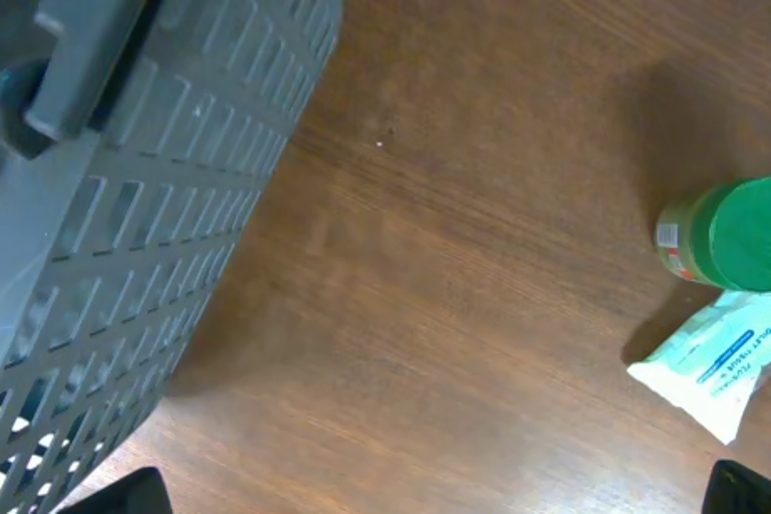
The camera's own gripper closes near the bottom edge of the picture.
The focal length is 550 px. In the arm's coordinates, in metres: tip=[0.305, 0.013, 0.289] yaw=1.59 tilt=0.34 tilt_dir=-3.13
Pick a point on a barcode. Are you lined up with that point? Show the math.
Barcode: at (668, 228)
Going straight down, the gripper lands at: (440, 302)
Error right in the image ≈ 0.150 m
Error up in the image ≈ 0.054 m
Image right, in the arm's axes = (cos(yaw), sin(yaw)) = (cos(1.59), sin(1.59)) = (-0.019, 1.000)
Image up, in the arm's axes = (-sin(yaw), cos(yaw)) = (-1.000, -0.019)
Move = error right × image right + error up × image up = 0.150 × (-0.019, 1.000) + 0.054 × (-1.000, -0.019) = (-0.057, 0.149) m
Goal = tip + move = (0.305, 0.013) + (-0.057, 0.149) = (0.248, 0.162) m
Length of the move = √((-0.057)² + 0.149²) = 0.160 m
Lined up (within 0.02 m)? 0.160 ≥ 0.02, so no
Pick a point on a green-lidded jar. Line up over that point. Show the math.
Green-lidded jar: at (743, 235)
Going straight down, the gripper lands at: (440, 302)
Error right in the image ≈ 0.170 m
Error up in the image ≈ 0.050 m
Image right, in the arm's axes = (cos(yaw), sin(yaw)) = (cos(1.59), sin(1.59)) = (-0.019, 1.000)
Image up, in the arm's axes = (-sin(yaw), cos(yaw)) = (-1.000, -0.019)
Move = error right × image right + error up × image up = 0.170 × (-0.019, 1.000) + 0.050 × (-1.000, -0.019) = (-0.053, 0.169) m
Goal = tip + move = (0.305, 0.013) + (-0.053, 0.169) = (0.252, 0.182) m
Length of the move = √((-0.053)² + 0.169²) = 0.177 m
Lined up before moving (within 0.02 m)? 0.177 ≥ 0.02, so no
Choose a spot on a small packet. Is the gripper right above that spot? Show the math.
Small packet: at (731, 344)
Going straight down, the gripper lands at: (440, 302)
Error right in the image ≈ 0.193 m
Error up in the image ≈ -0.021 m
Image right, in the arm's axes = (cos(yaw), sin(yaw)) = (cos(1.59), sin(1.59)) = (-0.019, 1.000)
Image up, in the arm's axes = (-sin(yaw), cos(yaw)) = (-1.000, -0.019)
Move = error right × image right + error up × image up = 0.193 × (-0.019, 1.000) + (-0.021) × (-1.000, -0.019) = (0.017, 0.193) m
Goal = tip + move = (0.305, 0.013) + (0.017, 0.193) = (0.322, 0.206) m
Length of the move = √(0.017² + 0.193²) = 0.194 m
Lined up (within 0.02 m)? 0.194 ≥ 0.02, so no
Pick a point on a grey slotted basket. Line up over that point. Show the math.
Grey slotted basket: at (114, 218)
Going straight down, the gripper lands at: (440, 302)
Error right in the image ≈ -0.111 m
Error up in the image ≈ 0.051 m
Image right, in the arm's axes = (cos(yaw), sin(yaw)) = (cos(1.59), sin(1.59)) = (-0.019, 1.000)
Image up, in the arm's axes = (-sin(yaw), cos(yaw)) = (-1.000, -0.019)
Move = error right × image right + error up × image up = -0.111 × (-0.019, 1.000) + 0.051 × (-1.000, -0.019) = (-0.049, -0.112) m
Goal = tip + move = (0.305, 0.013) + (-0.049, -0.112) = (0.256, -0.099) m
Length of the move = √((-0.049)² + (-0.112)²) = 0.122 m
Lined up before moving (within 0.02 m)? 0.122 ≥ 0.02, so no
